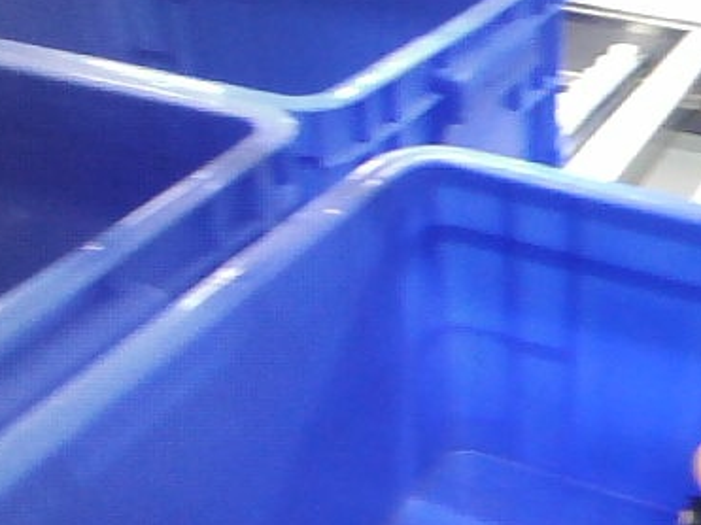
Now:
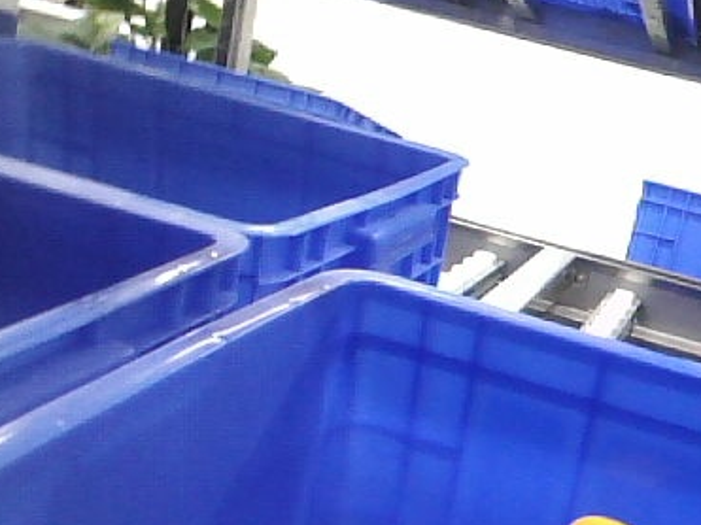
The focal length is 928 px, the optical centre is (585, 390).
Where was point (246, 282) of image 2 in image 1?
[309, 167]
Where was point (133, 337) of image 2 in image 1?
[165, 276]
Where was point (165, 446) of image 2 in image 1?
[198, 425]
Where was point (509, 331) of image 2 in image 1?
[608, 212]
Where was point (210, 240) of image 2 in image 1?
[251, 128]
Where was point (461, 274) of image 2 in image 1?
[595, 81]
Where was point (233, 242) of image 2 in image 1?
[277, 129]
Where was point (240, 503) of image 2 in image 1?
[321, 448]
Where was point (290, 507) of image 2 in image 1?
[388, 430]
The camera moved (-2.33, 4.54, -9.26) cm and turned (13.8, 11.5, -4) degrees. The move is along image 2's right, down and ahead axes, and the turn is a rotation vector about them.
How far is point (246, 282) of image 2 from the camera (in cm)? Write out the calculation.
Same point in image 1: (309, 167)
Lens distortion: small
With the camera's turn undone = (309, 167) rotated by (-13.8, -11.5, 4) degrees = (112, 360)
Disparity in x = 112 - 246 = -134 px
Pixels from centre = 112 - 585 = -473 px
Depth = (focal length · move right - pixels from centre · move ahead) / disparity = (928 · (-2.33) - (-473) · (-9.26)) / (-134) = (-2162.24 - 4379.98) / (-134) = -6542.22 / (-134) = 48.8 cm
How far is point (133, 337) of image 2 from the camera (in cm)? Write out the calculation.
Same point in image 1: (165, 276)
Lens distortion: small
With the camera's turn undone = (165, 276) rotated by (-13.8, -11.5, 4) degrees = (-81, 461)
Disparity in x = -81 - 133 = -214 px
Pixels from centre = -81 - 585 = -666 px
Depth = (focal length · move right - pixels from centre · move ahead) / disparity = (928 · (-2.33) - (-666) · (-9.26)) / (-214) = (-2162.24 - 6167.16) / (-214) = -8329.4 / (-214) = 38.9 cm
